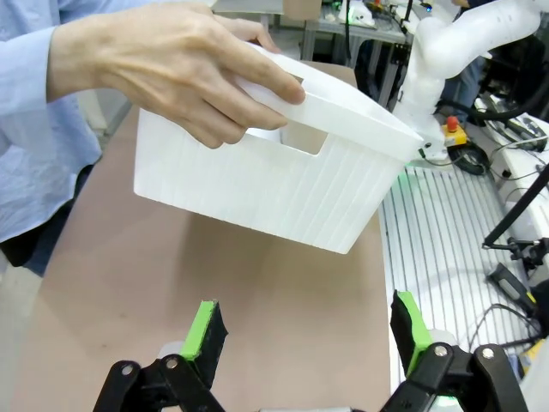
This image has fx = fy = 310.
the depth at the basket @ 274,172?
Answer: I'd say 30.1 cm.
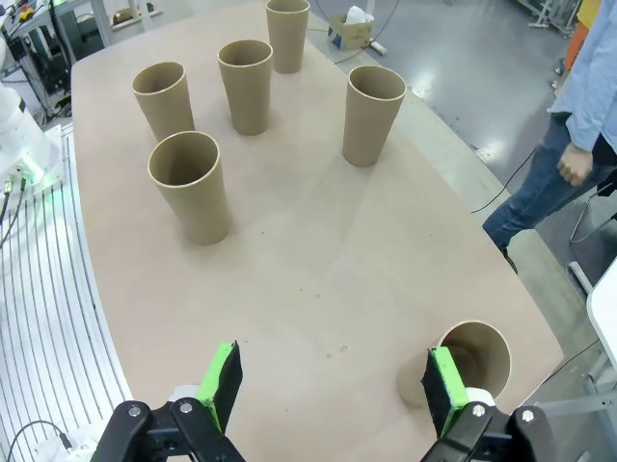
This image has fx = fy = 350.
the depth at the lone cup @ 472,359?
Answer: I'd say 35.1 cm.
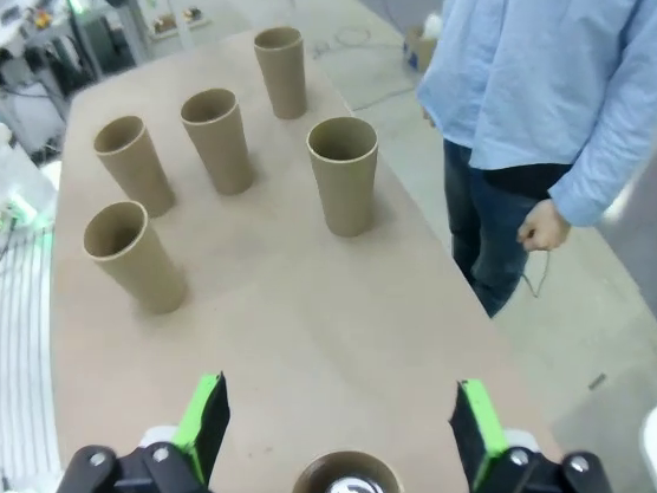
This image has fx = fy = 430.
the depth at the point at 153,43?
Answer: I'd say 303.2 cm.
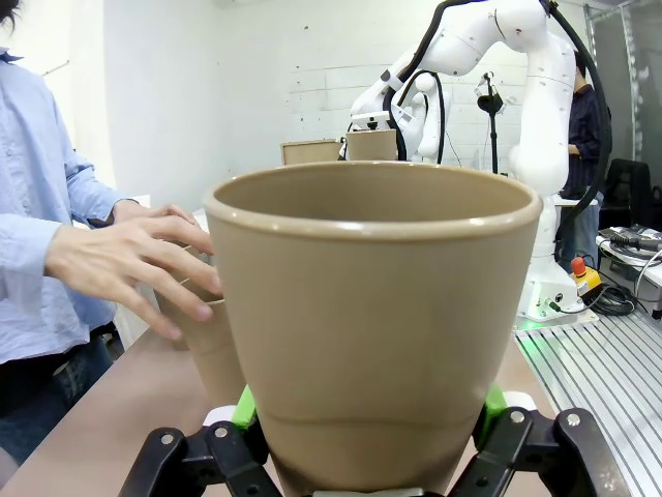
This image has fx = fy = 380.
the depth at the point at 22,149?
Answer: I'd say 46.0 cm.
